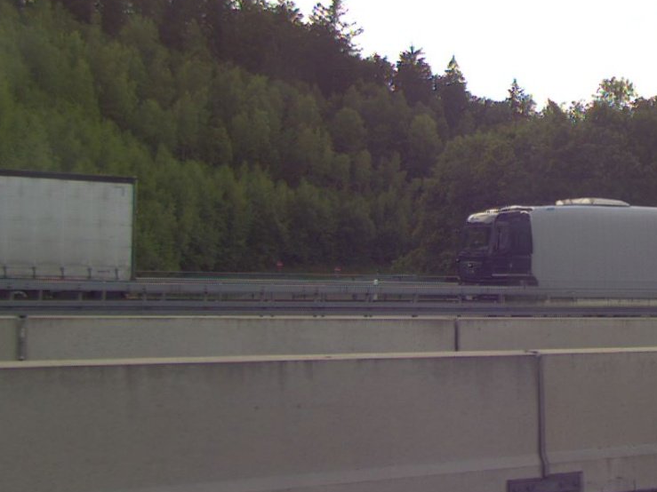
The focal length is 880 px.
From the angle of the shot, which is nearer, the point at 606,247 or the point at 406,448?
the point at 406,448

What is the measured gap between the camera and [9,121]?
52.5 m

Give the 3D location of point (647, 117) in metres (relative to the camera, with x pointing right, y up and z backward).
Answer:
(19.44, 7.70, -51.34)

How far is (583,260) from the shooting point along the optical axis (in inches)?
1165

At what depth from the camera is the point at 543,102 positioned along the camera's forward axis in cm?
5820

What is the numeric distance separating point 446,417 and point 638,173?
156ft

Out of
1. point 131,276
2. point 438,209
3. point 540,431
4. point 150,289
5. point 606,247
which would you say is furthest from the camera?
point 438,209

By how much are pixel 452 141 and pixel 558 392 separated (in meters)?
62.3

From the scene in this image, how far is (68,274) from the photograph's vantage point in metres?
20.9

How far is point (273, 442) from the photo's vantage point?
15.9 feet

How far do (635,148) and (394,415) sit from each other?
52947 mm

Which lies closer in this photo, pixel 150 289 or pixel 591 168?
pixel 150 289

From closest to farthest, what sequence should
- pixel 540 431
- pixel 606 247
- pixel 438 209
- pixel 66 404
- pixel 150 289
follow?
1. pixel 66 404
2. pixel 540 431
3. pixel 150 289
4. pixel 606 247
5. pixel 438 209

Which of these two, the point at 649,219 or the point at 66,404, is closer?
the point at 66,404

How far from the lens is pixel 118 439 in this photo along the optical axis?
4.69m

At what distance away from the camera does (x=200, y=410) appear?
4.76m

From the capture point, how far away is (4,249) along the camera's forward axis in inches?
1055

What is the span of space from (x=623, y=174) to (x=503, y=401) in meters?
50.4

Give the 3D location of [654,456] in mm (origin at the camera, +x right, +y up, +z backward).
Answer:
(2171, -1356, -5539)

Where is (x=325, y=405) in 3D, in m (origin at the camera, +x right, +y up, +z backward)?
(0.00, -0.86, -4.99)

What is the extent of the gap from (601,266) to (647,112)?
81.9ft

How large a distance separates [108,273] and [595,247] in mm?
16104

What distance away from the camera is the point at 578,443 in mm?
5389
